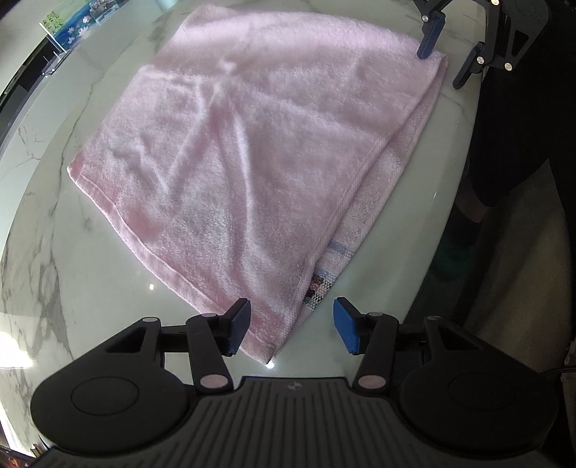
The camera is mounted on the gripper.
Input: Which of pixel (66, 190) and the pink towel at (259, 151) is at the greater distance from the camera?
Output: pixel (66, 190)
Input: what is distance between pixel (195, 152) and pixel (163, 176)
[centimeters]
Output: 3.3cm
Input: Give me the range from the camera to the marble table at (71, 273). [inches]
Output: 8.5in
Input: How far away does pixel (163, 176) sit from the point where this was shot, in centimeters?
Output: 19.5cm
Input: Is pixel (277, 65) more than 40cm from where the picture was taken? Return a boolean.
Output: false
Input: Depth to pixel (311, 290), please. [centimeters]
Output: 17.0cm
